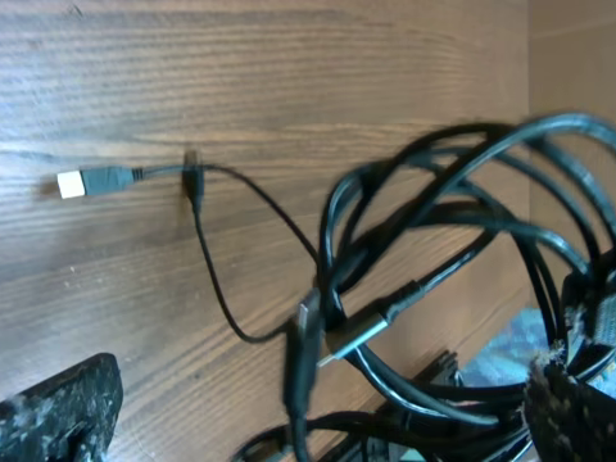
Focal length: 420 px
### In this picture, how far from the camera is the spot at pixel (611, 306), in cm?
12.0 cm

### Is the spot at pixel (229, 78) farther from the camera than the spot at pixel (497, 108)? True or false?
false

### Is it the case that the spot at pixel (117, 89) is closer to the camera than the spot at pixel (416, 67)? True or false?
true

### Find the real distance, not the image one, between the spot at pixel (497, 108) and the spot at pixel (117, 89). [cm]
66.7 cm

